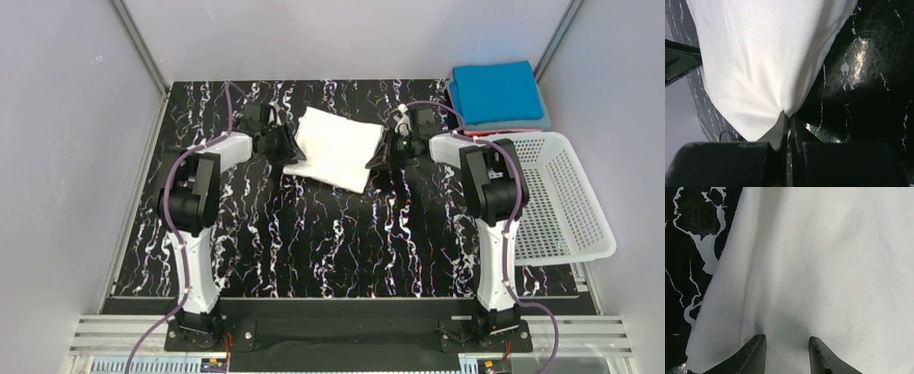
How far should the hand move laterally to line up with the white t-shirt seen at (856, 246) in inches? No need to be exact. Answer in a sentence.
Compared with the fingertips, the white t-shirt seen at (856, 246) sits off to the side by 2 in right.

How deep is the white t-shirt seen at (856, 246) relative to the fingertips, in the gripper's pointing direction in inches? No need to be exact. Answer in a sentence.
The fingertips would draw even with the white t-shirt seen at (856, 246) after a forward move of 2 in.

